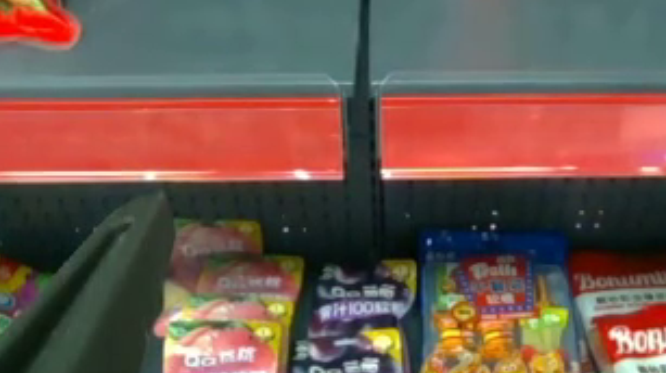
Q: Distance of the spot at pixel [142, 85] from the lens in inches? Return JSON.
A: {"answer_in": 13.7}
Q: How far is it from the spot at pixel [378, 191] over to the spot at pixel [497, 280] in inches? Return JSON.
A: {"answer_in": 6.3}
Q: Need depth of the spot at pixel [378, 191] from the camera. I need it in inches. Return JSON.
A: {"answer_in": 30.2}
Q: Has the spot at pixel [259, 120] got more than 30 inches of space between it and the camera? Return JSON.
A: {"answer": false}
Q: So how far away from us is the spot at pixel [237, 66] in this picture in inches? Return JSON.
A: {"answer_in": 14.1}
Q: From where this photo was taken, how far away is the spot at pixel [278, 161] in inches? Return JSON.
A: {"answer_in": 13.7}
